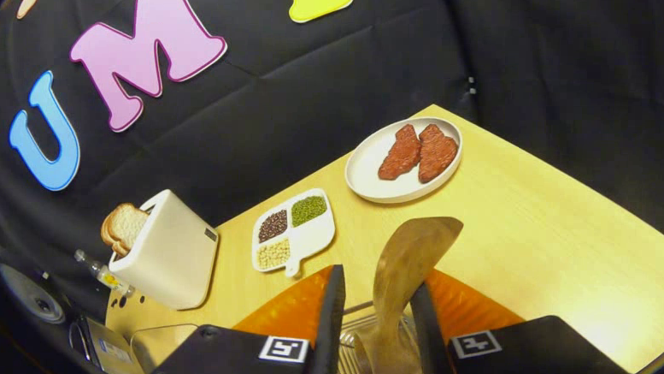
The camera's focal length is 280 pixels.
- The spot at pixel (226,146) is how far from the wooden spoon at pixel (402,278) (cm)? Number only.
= 58
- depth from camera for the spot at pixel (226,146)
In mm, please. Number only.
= 601
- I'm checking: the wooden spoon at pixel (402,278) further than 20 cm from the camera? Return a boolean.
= false
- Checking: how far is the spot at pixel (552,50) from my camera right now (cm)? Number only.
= 41
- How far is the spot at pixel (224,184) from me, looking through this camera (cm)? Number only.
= 65
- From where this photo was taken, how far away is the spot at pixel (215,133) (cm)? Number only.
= 58
